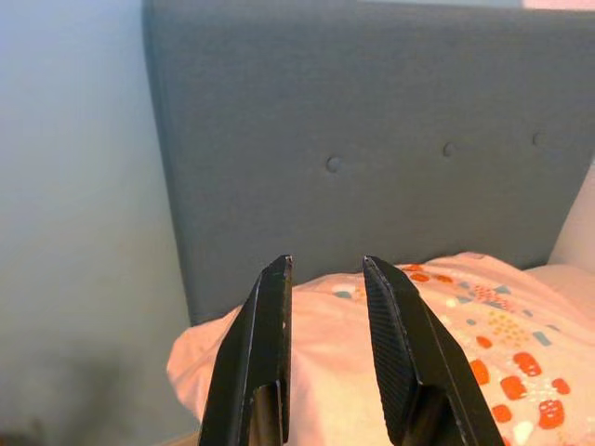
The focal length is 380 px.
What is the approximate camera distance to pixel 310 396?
415 mm

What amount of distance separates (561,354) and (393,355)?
0.55 m

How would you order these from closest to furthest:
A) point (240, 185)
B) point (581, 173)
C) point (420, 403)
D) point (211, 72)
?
point (420, 403)
point (211, 72)
point (240, 185)
point (581, 173)

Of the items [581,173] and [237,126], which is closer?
[237,126]

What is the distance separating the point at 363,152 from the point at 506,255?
1.654 feet

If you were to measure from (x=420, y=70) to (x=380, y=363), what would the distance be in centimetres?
51.7

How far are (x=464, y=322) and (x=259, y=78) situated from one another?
41.5 cm

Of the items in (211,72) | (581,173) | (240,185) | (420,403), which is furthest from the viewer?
(581,173)

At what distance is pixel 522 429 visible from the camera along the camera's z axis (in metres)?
0.42

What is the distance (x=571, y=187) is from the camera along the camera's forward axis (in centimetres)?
82.6

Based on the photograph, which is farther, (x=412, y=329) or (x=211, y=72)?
(x=211, y=72)

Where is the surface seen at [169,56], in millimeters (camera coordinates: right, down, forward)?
(-136, -170, 395)

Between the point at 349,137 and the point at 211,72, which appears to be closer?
the point at 211,72

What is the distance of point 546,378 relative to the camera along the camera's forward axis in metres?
0.47

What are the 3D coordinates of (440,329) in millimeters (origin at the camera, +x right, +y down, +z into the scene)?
(29, 23, 79)

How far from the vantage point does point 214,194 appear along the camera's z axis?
48.6 cm

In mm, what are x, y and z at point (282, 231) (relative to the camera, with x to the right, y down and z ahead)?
(-25, 18, 554)

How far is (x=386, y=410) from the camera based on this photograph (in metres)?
0.09

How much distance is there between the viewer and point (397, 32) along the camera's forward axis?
19.05 inches

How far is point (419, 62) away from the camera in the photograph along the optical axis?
0.52 metres

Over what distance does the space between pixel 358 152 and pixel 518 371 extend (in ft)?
1.13

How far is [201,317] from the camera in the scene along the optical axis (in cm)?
57.5

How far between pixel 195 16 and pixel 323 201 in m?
0.29
